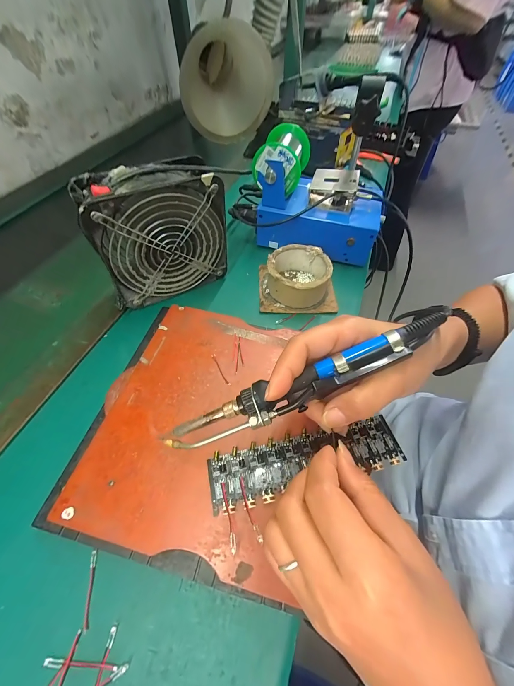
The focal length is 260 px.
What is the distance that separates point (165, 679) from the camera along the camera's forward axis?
7.17 inches

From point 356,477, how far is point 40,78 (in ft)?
3.057

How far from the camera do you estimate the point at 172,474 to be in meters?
0.223

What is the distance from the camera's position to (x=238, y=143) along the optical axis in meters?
0.608

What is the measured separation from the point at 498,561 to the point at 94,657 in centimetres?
27.9

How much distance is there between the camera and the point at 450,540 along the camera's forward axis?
0.647ft

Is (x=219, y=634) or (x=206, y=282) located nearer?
(x=219, y=634)

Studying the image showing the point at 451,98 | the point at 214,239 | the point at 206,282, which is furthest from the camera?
the point at 451,98

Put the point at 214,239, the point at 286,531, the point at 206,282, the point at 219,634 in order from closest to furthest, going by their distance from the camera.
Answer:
the point at 286,531 < the point at 219,634 < the point at 214,239 < the point at 206,282

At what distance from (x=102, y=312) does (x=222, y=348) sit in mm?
193

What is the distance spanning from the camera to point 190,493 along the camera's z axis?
0.216 meters

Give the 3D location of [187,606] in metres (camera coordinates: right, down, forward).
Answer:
(-0.054, 0.202, 0.204)

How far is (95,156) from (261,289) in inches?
26.70

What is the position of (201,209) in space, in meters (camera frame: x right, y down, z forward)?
(-0.063, -0.151, 0.300)

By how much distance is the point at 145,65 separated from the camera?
0.774 metres

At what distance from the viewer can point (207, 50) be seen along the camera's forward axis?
521 millimetres

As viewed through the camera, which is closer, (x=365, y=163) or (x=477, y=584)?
(x=477, y=584)

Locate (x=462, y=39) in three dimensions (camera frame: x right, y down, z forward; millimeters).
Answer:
(578, -853, 745)

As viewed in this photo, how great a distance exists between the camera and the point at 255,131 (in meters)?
0.628

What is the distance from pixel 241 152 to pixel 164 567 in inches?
29.83

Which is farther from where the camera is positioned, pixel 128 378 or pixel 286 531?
pixel 128 378

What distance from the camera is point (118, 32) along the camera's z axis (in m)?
0.668

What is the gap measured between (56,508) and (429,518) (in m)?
0.304
